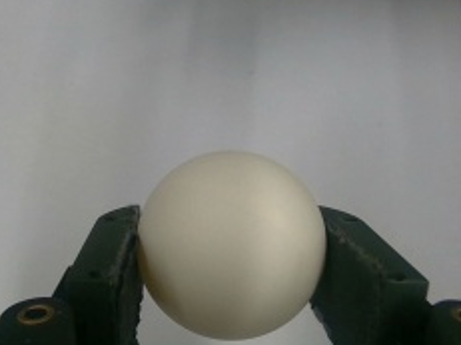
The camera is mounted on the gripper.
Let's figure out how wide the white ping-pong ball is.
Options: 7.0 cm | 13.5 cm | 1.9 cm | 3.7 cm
3.7 cm
